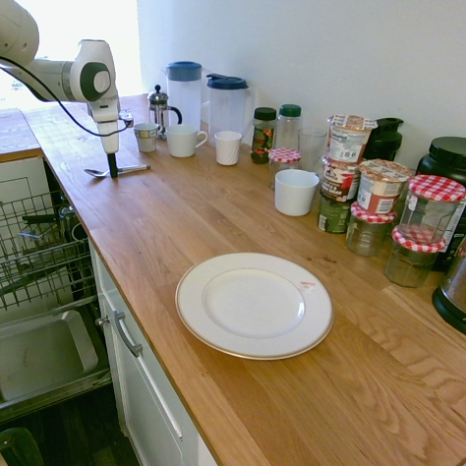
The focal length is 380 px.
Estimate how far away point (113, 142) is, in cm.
95.7
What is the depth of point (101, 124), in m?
0.941
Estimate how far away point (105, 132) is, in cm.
94.3
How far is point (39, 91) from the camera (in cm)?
87.9
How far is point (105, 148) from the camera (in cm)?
96.0
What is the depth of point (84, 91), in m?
0.850
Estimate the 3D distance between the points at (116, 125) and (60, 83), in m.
0.158
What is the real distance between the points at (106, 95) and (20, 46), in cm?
31.9
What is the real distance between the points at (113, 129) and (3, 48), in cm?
34.5
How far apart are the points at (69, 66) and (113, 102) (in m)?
0.146
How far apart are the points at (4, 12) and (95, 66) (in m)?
0.281
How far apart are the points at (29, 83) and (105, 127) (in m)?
0.189
